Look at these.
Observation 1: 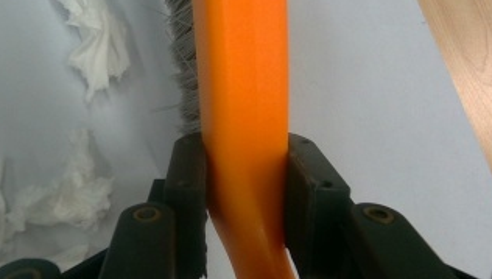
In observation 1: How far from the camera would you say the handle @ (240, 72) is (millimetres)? 85 millimetres
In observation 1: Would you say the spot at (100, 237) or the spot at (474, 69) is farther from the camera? the spot at (474, 69)
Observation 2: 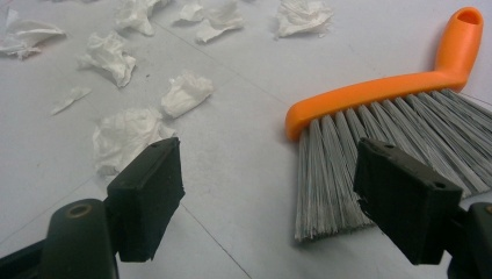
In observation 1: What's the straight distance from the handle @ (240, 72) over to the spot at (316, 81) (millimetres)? 119 millimetres
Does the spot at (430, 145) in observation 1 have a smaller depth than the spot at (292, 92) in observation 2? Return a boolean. false
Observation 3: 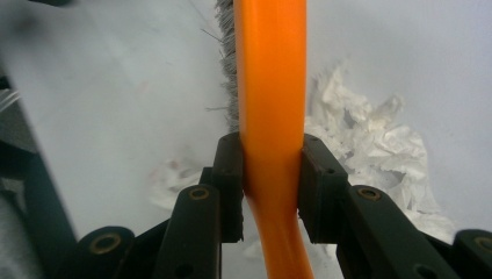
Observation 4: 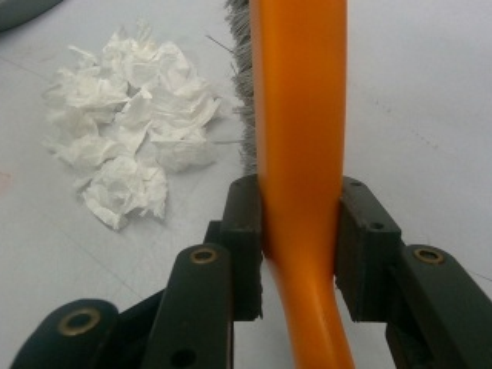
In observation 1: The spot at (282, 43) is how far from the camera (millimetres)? 87 millimetres
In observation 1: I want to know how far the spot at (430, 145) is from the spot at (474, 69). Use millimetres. 88 millimetres
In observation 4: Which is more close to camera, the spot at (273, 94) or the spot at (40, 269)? the spot at (273, 94)
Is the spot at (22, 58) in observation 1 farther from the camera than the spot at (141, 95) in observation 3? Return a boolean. false
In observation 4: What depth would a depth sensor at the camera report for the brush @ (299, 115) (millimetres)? 83 millimetres
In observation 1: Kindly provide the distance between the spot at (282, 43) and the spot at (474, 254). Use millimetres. 206 millimetres
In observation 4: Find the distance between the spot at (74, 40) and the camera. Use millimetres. 345 millimetres
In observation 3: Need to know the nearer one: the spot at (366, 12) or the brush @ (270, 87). the brush @ (270, 87)
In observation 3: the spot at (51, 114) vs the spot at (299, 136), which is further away the spot at (51, 114)
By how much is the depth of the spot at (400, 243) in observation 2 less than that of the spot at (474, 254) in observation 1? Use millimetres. 144 millimetres
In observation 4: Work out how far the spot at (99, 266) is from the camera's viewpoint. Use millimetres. 200 millimetres
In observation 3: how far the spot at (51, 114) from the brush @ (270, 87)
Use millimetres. 256 millimetres
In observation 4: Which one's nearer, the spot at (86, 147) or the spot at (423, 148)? the spot at (423, 148)
